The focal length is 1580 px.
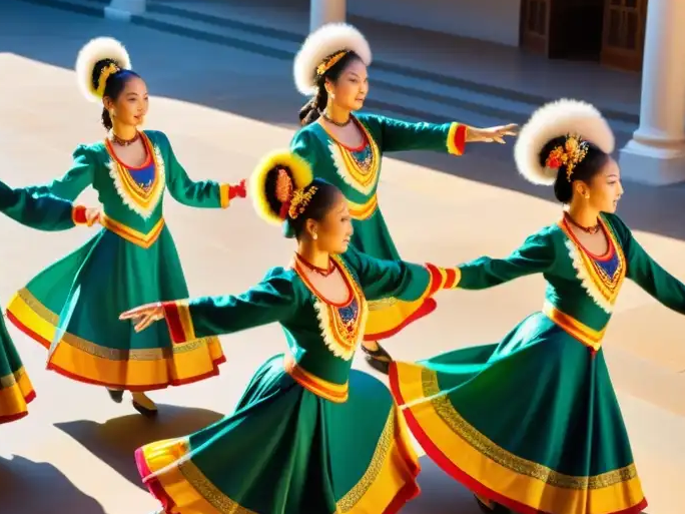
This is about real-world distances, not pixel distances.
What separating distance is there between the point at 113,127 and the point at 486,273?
6.21ft

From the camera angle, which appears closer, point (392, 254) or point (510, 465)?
point (510, 465)

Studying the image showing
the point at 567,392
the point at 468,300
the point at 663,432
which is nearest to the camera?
the point at 567,392

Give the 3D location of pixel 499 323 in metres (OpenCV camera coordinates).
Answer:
(0.80, 0.34, 8.14)

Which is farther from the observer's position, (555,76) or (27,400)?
(555,76)

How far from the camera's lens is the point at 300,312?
17.0ft

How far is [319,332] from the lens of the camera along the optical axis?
517 cm

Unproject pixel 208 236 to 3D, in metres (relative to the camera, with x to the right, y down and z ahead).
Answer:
(-0.80, -0.12, 9.41)

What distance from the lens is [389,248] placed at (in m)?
7.20

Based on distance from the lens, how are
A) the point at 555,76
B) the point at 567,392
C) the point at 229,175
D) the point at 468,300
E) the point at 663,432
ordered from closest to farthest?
the point at 567,392 → the point at 663,432 → the point at 468,300 → the point at 229,175 → the point at 555,76

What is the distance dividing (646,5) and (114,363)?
28.5 ft

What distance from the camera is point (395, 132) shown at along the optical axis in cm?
714

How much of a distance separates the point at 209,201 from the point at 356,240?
78cm

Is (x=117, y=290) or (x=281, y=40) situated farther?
(x=281, y=40)

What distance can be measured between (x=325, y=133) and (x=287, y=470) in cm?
224

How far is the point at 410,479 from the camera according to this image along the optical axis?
5499 millimetres

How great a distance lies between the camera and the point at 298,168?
5.16m

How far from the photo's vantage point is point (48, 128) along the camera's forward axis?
39.4 feet

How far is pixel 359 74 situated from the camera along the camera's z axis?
22.6 ft

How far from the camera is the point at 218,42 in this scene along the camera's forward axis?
51.4ft

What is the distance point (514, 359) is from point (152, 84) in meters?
8.58

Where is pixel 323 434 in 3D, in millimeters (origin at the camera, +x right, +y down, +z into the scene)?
(-61, 586, 5228)

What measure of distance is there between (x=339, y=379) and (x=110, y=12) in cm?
1224
